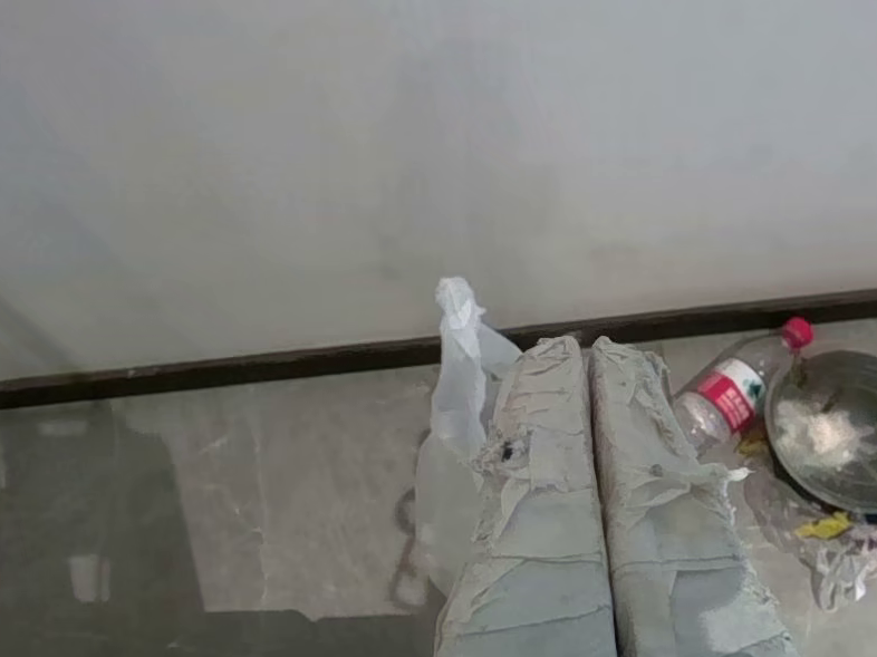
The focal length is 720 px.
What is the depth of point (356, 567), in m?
0.736
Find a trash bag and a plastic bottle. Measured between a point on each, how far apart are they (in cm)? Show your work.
Trash bag: at (476, 349), depth ~ 47.5 cm
Plastic bottle: at (720, 399), depth ~ 71.4 cm
Difference across the image ~ 22.9 cm
Depth difference = 71.4 - 47.5 = 23.9 cm
Distance = sqrt(difference across the image**2 + depth difference**2) = sqrt(22.9**2 + 23.9**2) = 33.1 cm
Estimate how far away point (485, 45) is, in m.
0.455
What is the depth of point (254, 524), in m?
0.762
